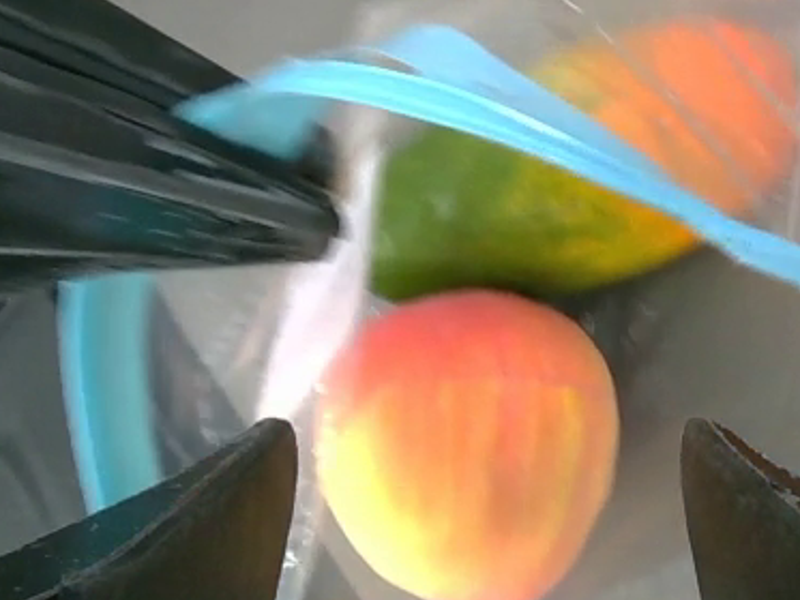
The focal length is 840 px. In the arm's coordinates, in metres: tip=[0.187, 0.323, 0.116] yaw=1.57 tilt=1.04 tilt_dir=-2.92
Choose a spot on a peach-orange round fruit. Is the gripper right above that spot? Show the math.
Peach-orange round fruit: pixel (468, 410)
Going straight down, the gripper lands at: (548, 435)
Error right in the image ≈ -0.015 m
Error up in the image ≈ 0.006 m
Image right, in the arm's axes = (cos(yaw), sin(yaw)) = (cos(1.57), sin(1.57)) = (0.001, 1.000)
Image up, in the arm's axes = (-sin(yaw), cos(yaw)) = (-1.000, 0.001)
Move = error right × image right + error up × image up = -0.015 × (0.001, 1.000) + 0.006 × (-1.000, 0.001) = (-0.006, -0.015) m
Target = tip + move = (0.187, 0.323) + (-0.006, -0.015) = (0.181, 0.308) m
Distance to move = √((-0.006)² + (-0.015)²) = 0.016 m
Lined up (within 0.02 m)? 0.016 < 0.02, so yes
